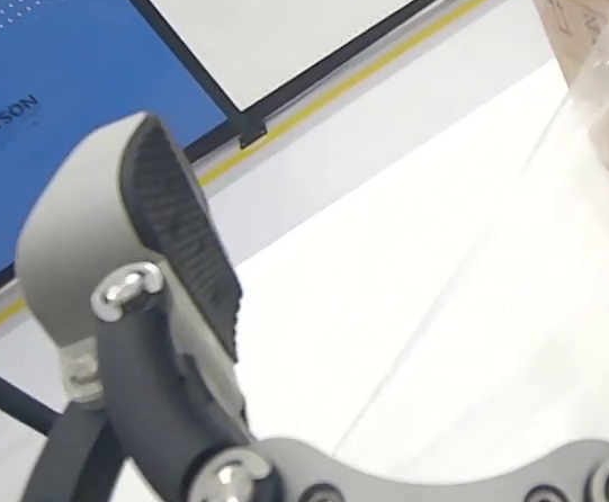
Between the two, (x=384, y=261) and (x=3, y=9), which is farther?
(x=3, y=9)

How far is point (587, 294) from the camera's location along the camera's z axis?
0.980 feet

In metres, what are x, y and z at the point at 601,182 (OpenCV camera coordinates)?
(0.200, -0.041, 0.336)

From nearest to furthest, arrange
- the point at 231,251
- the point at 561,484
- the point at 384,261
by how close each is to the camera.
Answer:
1. the point at 561,484
2. the point at 384,261
3. the point at 231,251

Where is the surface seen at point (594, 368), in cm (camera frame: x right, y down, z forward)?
(14.9, 6.4, 27.3)

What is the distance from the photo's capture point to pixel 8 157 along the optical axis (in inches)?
93.38

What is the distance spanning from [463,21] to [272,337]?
6.658 ft

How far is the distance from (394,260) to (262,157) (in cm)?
191.4

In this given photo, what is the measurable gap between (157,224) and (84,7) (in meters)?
2.328

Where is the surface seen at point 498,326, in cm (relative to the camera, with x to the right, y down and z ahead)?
(11.6, 4.8, 32.6)

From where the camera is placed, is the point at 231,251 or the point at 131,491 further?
the point at 231,251

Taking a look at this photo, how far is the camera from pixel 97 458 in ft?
0.296

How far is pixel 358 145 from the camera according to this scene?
1.906 meters

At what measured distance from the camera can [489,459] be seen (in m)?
0.285

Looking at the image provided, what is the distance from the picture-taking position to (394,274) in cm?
40.9

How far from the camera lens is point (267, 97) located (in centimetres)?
239.7

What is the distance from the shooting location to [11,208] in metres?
2.511

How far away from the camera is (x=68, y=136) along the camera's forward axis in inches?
93.05

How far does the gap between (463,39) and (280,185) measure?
36.00 inches

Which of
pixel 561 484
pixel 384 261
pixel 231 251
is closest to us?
pixel 561 484

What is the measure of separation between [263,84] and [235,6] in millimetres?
358

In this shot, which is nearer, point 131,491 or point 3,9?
point 131,491

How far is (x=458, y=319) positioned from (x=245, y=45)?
2140 millimetres
